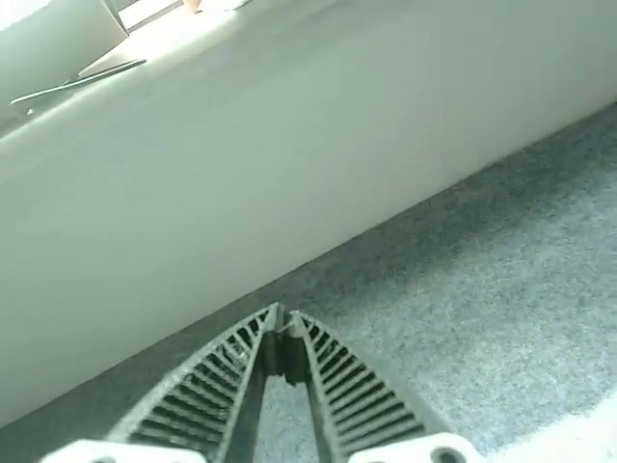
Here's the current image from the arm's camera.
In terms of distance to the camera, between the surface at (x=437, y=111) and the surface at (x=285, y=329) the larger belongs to the surface at (x=437, y=111).
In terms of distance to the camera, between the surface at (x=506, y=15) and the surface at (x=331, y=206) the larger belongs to the surface at (x=331, y=206).
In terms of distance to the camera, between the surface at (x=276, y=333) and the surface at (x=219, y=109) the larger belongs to the surface at (x=219, y=109).
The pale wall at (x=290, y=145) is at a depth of four hundred thirty-five millimetres.
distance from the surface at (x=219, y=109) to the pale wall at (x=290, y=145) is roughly seventy-nine millimetres
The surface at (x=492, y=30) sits four hundred sixteen millimetres from the camera.
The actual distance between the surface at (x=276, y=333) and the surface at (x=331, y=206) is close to three hundred ninety-four millimetres.
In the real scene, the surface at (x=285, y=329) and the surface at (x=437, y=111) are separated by four hundred millimetres, point to point.
